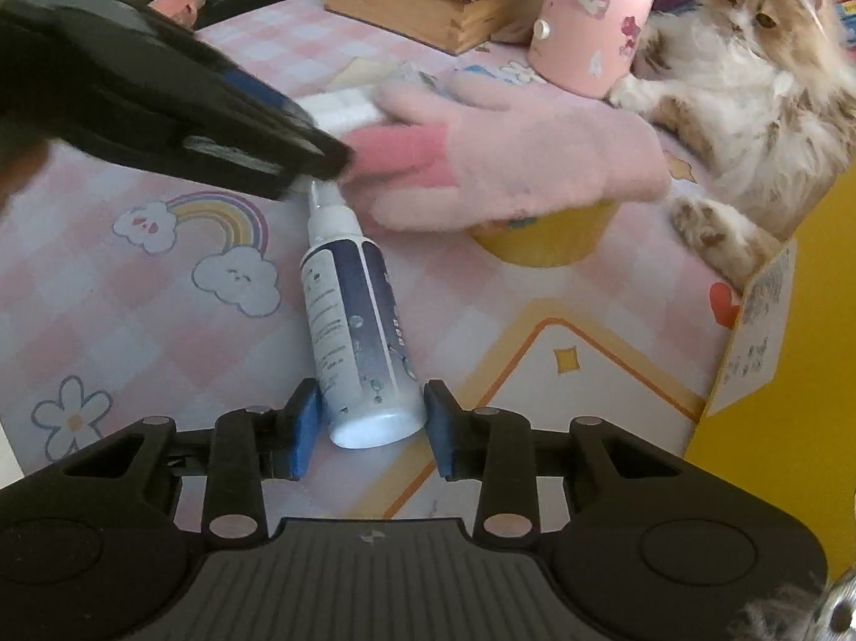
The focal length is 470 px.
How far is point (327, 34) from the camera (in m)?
0.35
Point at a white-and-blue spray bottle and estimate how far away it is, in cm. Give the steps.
Pixel: (356, 337)
Edge pixels: (307, 321), (395, 305)
Span in pixels = sqrt((395 - 307)**2 + (321 - 305)**2) = 89 px
Actual span ~ 2.7 cm
Distance = focal length * actual span / span in pixels = 470 * 2.7 / 89 = 14.3 cm
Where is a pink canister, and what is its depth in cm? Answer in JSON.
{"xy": [597, 0], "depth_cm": 25.9}
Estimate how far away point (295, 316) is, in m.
0.19
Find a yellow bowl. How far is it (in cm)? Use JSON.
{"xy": [547, 238], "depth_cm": 20.0}
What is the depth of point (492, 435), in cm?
8.5
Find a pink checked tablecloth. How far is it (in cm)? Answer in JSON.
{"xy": [92, 295], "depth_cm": 18.9}
